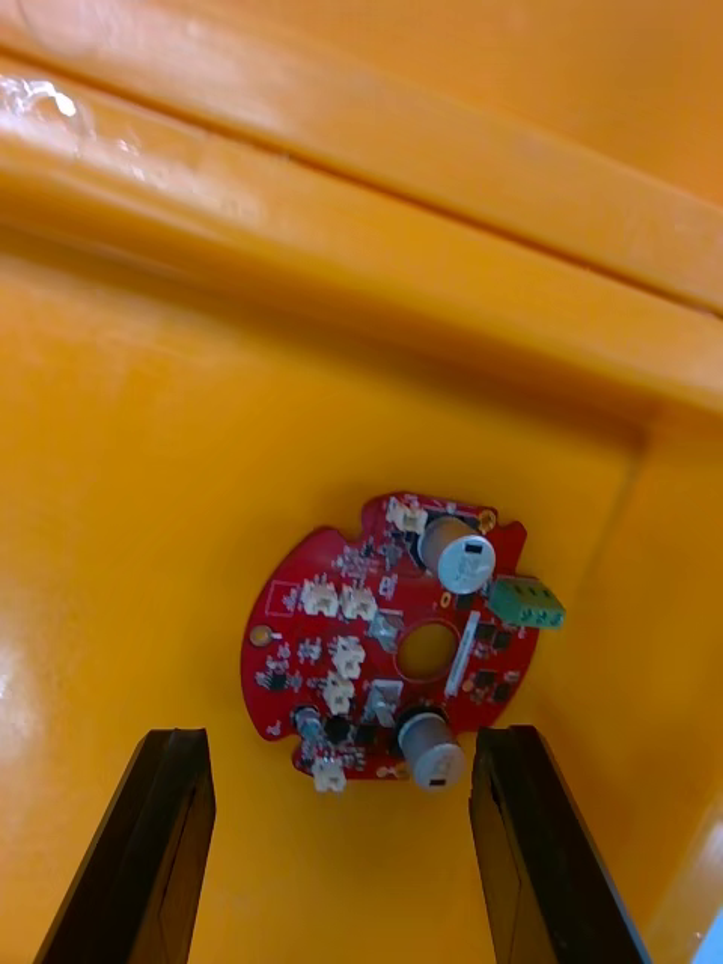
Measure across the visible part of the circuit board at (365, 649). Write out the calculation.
Actual span ≈ 8.9 cm
Edges: (252, 718), (519, 557)
Span in the image = √((519 − 252)² + (718 − 557)²) = 312 px
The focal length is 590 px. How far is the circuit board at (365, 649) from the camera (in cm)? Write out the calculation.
Depth = focal length × actual span ÷ span in the image = 590 × 8.9 ÷ 312 = 16.8 cm
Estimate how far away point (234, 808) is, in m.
0.187
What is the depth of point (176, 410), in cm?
15.6
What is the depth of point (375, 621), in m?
0.166
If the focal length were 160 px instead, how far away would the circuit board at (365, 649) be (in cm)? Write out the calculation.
Depth = focal length × actual span ÷ span in the image = 160 × 8.9 ÷ 312 = 4.6 cm
